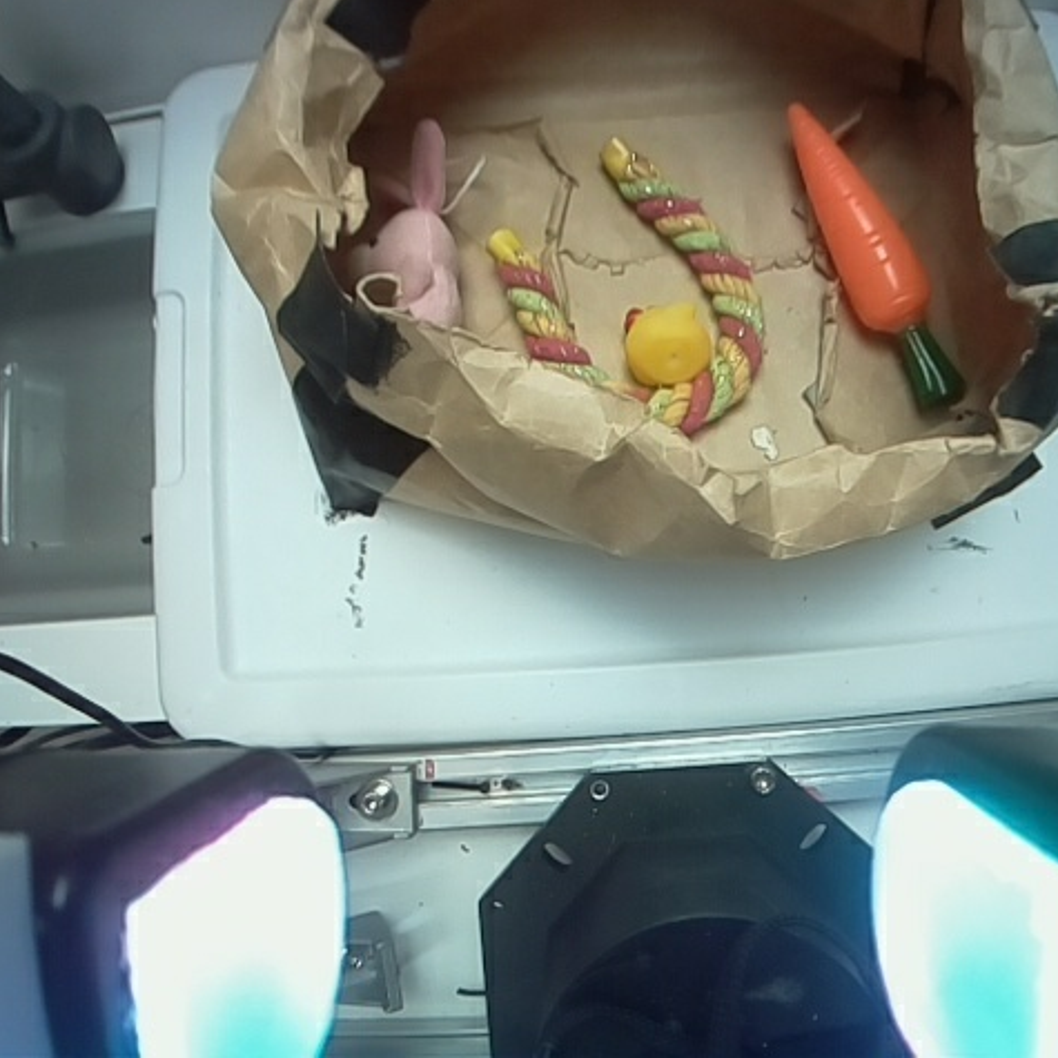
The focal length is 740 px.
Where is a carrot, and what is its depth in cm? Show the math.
Position in the image: (865, 239)
Endpoints: (795, 106), (944, 405)
Size in the image = sqrt((944 - 795)^2 + (405 - 106)^2) = 334 px
Real size: about 13.2 cm
Depth = focal length * real size / size in the image = 740 * 13.2 / 334 = 29.2 cm
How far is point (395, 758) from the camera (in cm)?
28.9
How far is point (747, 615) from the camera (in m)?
0.290
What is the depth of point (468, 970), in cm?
28.2
